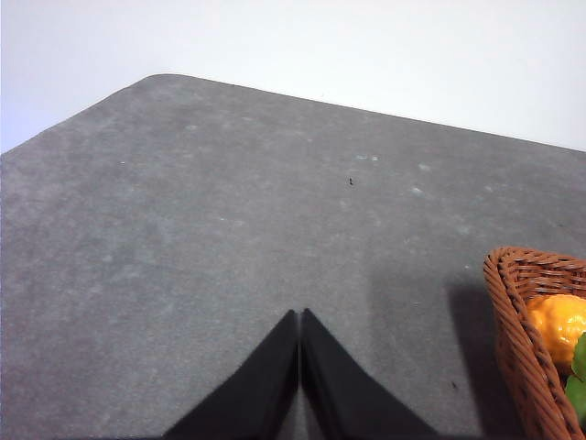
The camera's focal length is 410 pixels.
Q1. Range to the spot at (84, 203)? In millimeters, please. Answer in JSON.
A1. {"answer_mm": 368}

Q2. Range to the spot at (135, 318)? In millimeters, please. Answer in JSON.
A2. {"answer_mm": 272}

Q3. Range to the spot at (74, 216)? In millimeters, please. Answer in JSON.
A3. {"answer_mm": 350}

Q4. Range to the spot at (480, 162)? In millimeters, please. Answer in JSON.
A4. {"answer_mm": 607}

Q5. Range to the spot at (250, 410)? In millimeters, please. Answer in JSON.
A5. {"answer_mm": 75}

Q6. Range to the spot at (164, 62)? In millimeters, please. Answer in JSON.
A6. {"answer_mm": 720}

